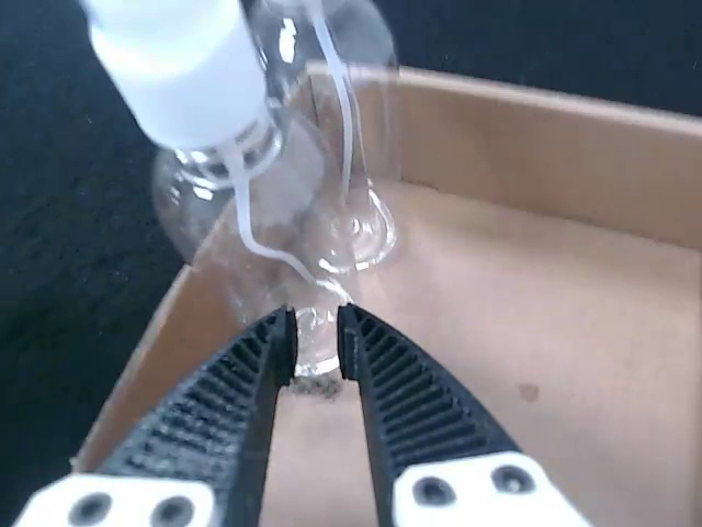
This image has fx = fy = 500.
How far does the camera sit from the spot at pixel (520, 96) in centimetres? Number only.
15.5

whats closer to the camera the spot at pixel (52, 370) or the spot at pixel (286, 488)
spot at pixel (286, 488)

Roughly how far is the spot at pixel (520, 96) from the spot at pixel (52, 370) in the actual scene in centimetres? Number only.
19.2

